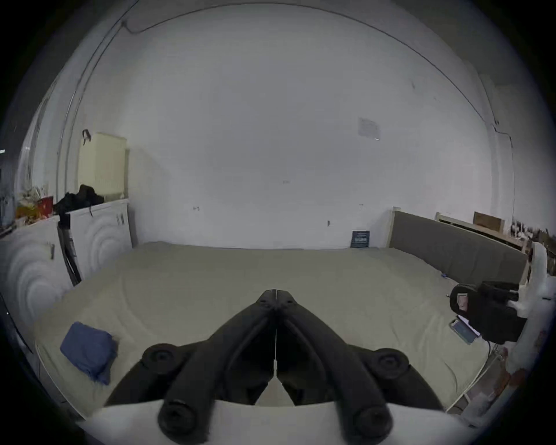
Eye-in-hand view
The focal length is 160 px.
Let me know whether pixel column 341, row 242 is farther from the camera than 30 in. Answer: Yes
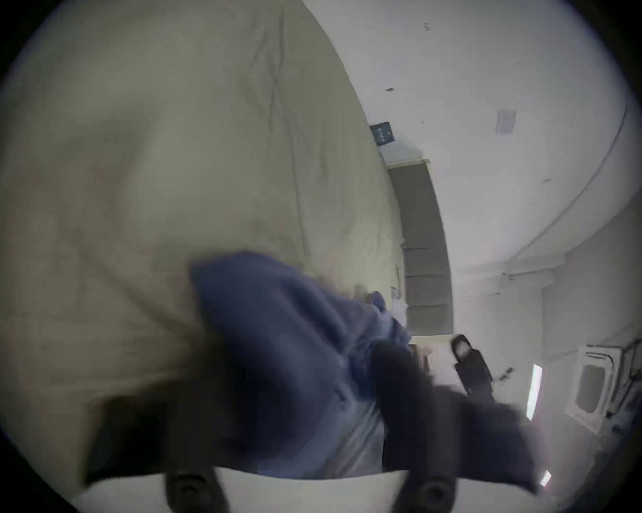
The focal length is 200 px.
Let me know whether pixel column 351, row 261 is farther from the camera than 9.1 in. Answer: Yes
